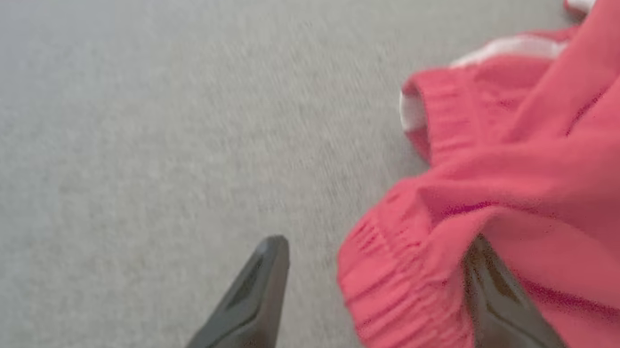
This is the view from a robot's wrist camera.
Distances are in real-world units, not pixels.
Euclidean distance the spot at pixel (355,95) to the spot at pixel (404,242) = 5 inches.
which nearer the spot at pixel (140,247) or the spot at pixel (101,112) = The spot at pixel (140,247).
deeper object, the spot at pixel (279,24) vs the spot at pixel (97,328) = The spot at pixel (279,24).
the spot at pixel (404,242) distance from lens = 4 inches.
